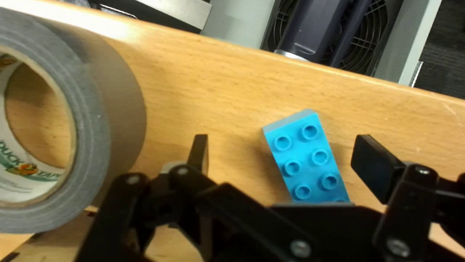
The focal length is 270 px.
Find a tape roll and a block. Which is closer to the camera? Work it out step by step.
Tape roll: pixel (57, 190), depth ≈ 13.9 cm
Block: pixel (294, 135), depth ≈ 16.4 cm
Compare the depths: 13.9 < 16.4
Closer to the camera: tape roll
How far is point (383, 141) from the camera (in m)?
0.178
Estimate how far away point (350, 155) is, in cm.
18.1
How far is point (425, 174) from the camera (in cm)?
11.2
